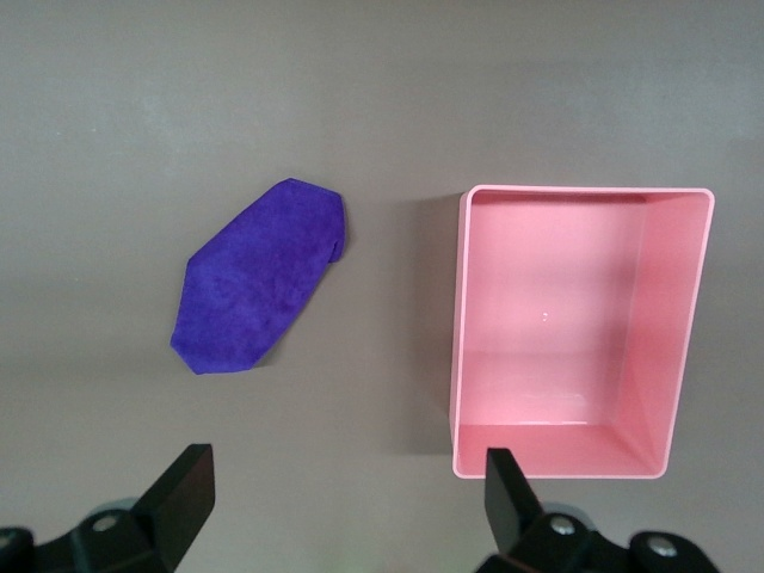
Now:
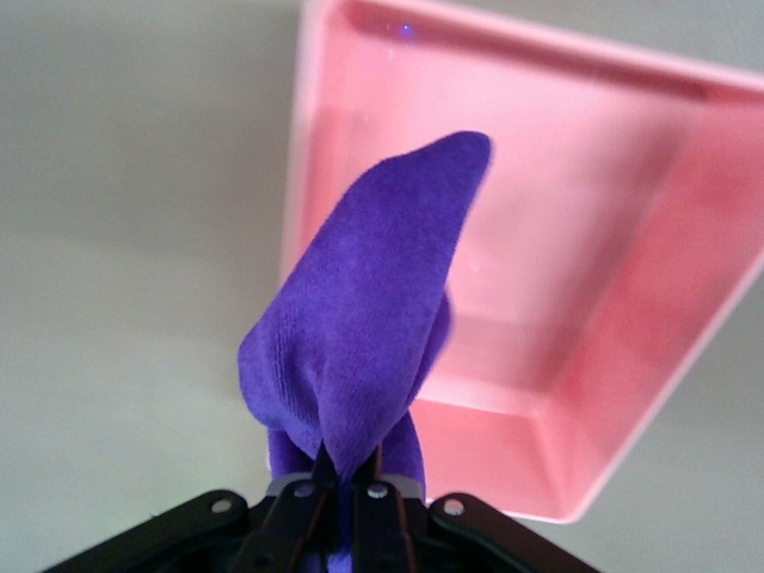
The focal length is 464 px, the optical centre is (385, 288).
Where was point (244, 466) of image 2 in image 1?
[405, 522]
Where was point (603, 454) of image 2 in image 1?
[669, 414]
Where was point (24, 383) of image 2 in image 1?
[243, 475]
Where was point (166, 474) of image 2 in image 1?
[342, 545]
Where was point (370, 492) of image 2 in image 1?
on the gripper
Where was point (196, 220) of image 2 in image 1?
[375, 323]
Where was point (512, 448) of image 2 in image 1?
[609, 444]
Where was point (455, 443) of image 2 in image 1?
[568, 446]
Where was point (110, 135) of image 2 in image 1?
[327, 281]
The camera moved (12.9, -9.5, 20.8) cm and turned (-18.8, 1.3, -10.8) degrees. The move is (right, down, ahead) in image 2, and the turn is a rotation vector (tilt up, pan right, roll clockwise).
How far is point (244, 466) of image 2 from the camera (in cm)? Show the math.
In image 1: (405, 522)
Lens distortion: small
Without the rotation = (405, 522) rotated by (18.8, -1.3, 10.8) degrees = (367, 352)
Parallax in x = 367 - 244 = 123 px
Pixels from centre = 367 - 385 = -18 px
Depth = (focal length * move right - pixels from centre * move ahead) / parallax = (464 * 12.9 - (-18) * 20.8) / 123 = (5985.6 - (-374.4)) / 123 = 6360 / 123 = 51.7 cm
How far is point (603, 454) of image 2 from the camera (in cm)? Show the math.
In image 1: (669, 414)
Lens distortion: small
Without the rotation = (669, 414) rotated by (18.8, -1.3, 10.8) degrees = (628, 306)
Parallax in y = 306 - 454 = -148 px
Pixels from centre = 306 - 288 = 18 px
Depth = (focal length * move down - pixels from centre * move ahead) / parallax = (464 * (-9.5) - 18 * 20.8) / (-148) = (-4408 - 374.4) / (-148) = -4782.4 / (-148) = 32.3 cm
